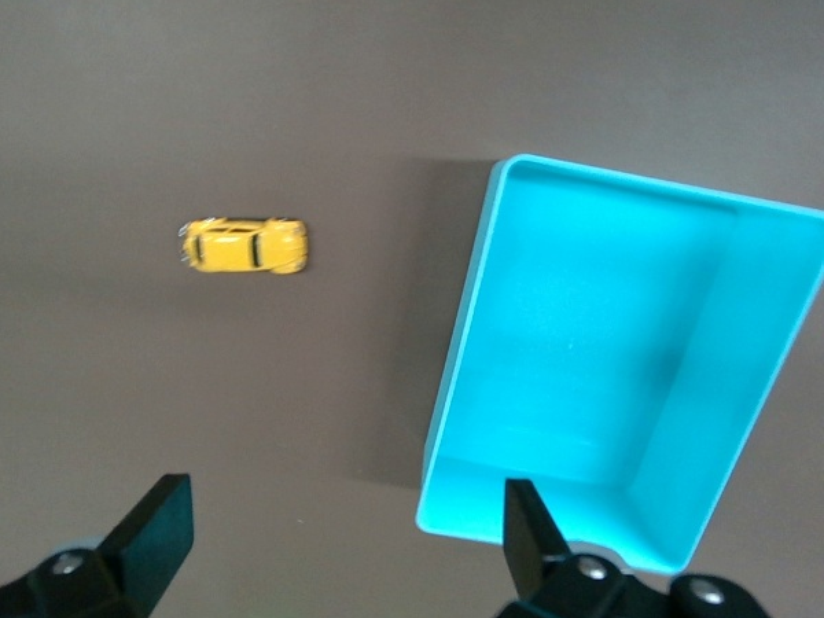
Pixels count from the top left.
whats the distance gripper tips -> the yellow beetle car
(in cm) Round it. Just the number.
Answer:
33
Would you say the turquoise bin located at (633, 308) is less than 70 centimeters from the gripper's fingertips? Answer yes or no.
Answer:
Yes
